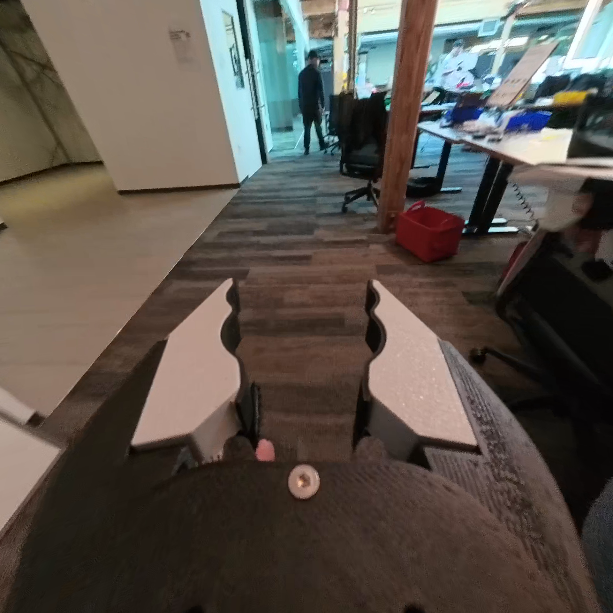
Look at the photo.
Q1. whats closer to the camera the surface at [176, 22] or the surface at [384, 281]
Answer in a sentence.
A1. In the comparison between the surface at [176, 22] and the surface at [384, 281], the closer to the camera is the surface at [384, 281].

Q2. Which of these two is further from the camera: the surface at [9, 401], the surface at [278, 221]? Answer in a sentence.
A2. Between the surface at [278, 221] and the surface at [9, 401], the one that lies farther from the camera is the surface at [278, 221].

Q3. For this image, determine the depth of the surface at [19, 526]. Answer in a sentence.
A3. The distance from the camera to the surface at [19, 526] comes out to 2.9 feet.

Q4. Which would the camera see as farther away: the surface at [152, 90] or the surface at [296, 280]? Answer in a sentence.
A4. Of the surface at [152, 90] and the surface at [296, 280], the camera is farther from the surface at [152, 90].

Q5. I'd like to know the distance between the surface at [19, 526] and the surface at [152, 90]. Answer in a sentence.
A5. The actual distance between the surface at [19, 526] and the surface at [152, 90] is close to 14.2 feet.

